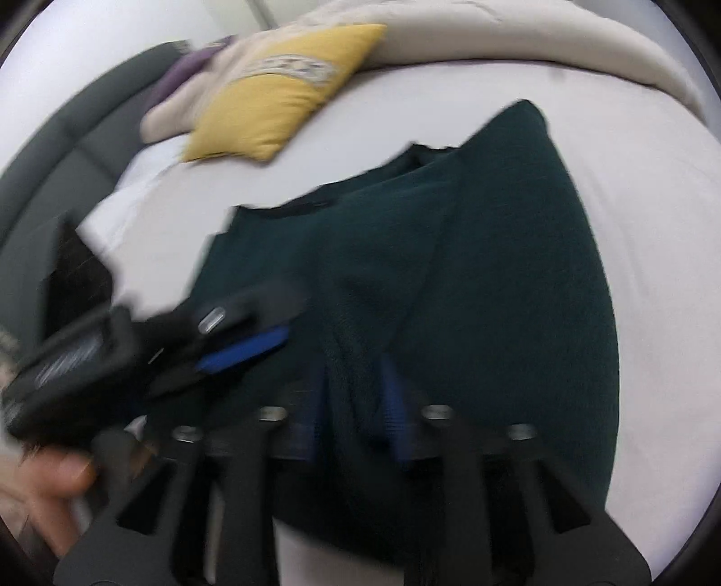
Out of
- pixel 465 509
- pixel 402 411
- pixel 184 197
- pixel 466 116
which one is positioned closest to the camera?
pixel 465 509

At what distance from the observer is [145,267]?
1.048 feet

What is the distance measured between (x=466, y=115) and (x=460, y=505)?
318 mm

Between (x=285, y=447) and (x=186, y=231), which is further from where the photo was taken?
(x=186, y=231)

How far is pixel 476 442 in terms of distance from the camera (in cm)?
6.5

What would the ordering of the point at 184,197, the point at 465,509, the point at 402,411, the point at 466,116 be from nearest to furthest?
1. the point at 465,509
2. the point at 402,411
3. the point at 466,116
4. the point at 184,197

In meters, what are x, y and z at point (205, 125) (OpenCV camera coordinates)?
(-0.231, -0.259, 0.327)

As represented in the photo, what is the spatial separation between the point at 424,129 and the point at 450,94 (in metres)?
0.104

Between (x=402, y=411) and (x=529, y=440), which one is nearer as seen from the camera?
(x=529, y=440)

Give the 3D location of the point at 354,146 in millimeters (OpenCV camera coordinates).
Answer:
(0, -155, 267)

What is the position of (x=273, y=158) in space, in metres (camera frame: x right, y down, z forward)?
(-0.107, -0.177, 0.326)

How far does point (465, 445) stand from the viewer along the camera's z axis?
0.064m

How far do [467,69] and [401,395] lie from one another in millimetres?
484

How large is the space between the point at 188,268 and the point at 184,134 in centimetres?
78.1

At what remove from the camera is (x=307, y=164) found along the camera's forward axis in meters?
0.280

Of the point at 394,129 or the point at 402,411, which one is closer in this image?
the point at 402,411

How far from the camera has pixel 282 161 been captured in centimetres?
30.8

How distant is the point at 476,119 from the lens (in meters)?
0.226

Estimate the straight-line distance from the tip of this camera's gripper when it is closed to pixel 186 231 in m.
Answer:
0.314

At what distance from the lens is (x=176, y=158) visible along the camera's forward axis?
0.649 meters

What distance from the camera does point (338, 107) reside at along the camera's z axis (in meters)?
0.355

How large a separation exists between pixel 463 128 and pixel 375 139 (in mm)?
93

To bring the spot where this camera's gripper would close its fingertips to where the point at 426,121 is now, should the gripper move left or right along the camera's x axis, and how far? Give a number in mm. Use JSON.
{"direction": "right", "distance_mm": 77}

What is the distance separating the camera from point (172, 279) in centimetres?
26.6

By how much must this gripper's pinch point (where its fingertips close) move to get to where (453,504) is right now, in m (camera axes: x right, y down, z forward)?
(0.021, 0.010, -0.084)

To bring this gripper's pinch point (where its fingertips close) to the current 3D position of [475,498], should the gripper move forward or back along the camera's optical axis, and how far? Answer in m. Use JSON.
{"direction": "back", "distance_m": 0.084}

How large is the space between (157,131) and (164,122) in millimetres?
61
